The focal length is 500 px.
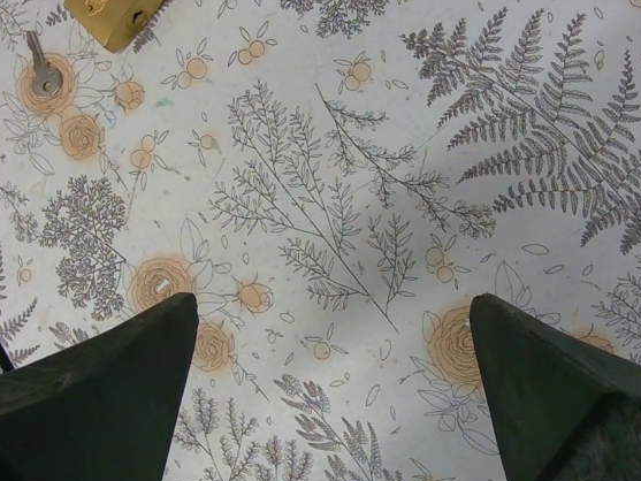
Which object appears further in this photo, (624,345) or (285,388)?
(285,388)

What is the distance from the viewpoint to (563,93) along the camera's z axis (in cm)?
24.3

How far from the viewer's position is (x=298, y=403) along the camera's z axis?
266 millimetres

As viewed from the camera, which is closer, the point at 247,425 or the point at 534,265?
the point at 534,265

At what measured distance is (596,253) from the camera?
0.777 feet

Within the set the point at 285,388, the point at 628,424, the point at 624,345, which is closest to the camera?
the point at 628,424

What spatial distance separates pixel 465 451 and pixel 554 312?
0.083 meters

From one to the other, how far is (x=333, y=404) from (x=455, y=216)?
11.7 centimetres

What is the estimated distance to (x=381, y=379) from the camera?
0.843ft

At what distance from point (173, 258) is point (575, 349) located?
0.757 feet

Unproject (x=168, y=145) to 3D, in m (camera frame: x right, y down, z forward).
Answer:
(-0.087, -0.054, 0.287)

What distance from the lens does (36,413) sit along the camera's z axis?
72 mm

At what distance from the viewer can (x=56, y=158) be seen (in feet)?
0.994

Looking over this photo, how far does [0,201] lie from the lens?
31.0cm

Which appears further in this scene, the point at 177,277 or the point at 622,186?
the point at 177,277

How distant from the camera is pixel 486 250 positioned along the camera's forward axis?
248 millimetres

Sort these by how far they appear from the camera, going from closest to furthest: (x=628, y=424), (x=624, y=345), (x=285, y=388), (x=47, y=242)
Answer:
(x=628, y=424) → (x=624, y=345) → (x=285, y=388) → (x=47, y=242)

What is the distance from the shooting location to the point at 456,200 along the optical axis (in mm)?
252

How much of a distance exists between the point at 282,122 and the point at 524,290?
15.4cm

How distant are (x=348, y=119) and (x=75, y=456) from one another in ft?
0.708

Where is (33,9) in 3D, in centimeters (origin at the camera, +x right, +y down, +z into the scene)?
(-17.6, -14.2, 31.0)

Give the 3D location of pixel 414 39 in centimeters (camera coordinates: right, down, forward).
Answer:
(5.0, -10.5, 25.9)

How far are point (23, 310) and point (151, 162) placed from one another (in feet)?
0.396
